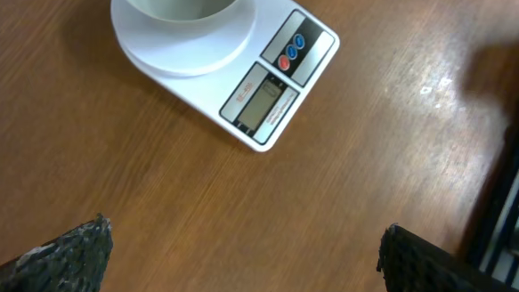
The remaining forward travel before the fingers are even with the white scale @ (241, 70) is 22 cm.
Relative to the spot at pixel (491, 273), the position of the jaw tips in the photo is higher.
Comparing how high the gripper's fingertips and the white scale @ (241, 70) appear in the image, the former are lower.
